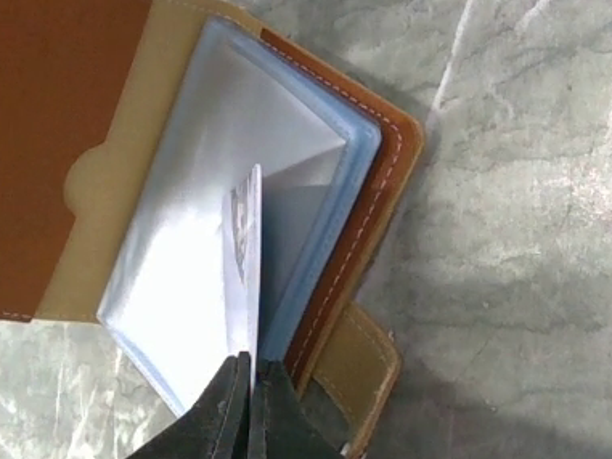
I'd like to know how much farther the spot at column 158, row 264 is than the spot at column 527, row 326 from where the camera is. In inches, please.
2.5
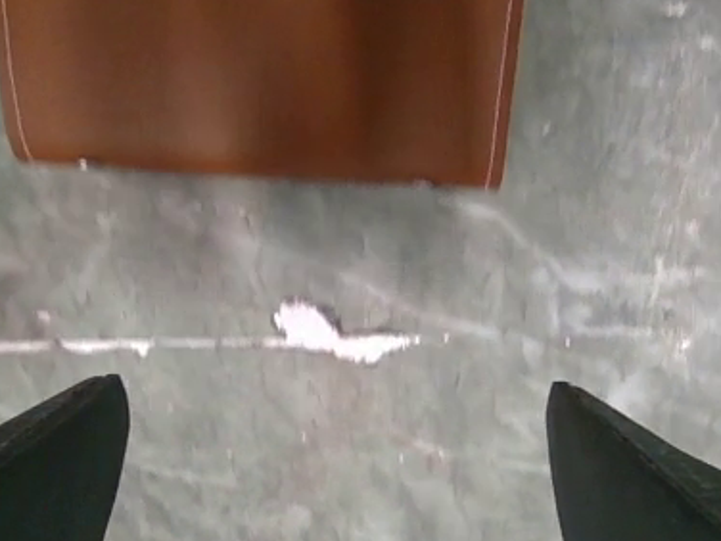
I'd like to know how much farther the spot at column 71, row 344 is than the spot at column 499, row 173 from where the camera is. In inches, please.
1.4
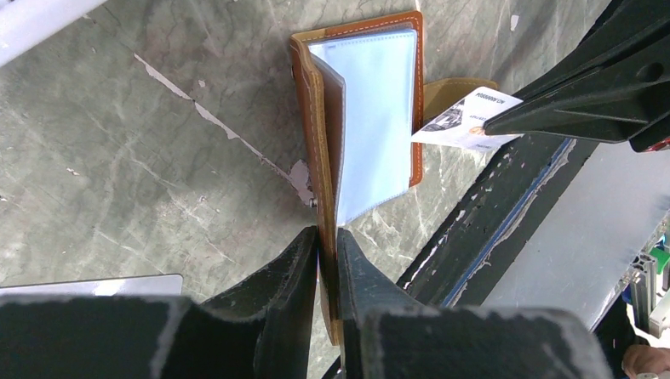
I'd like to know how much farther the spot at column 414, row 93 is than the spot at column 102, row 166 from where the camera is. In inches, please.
2.5
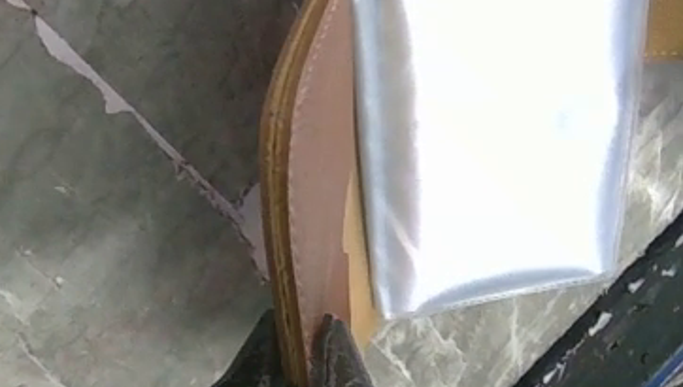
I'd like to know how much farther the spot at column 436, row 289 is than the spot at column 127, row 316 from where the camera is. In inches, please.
1.0
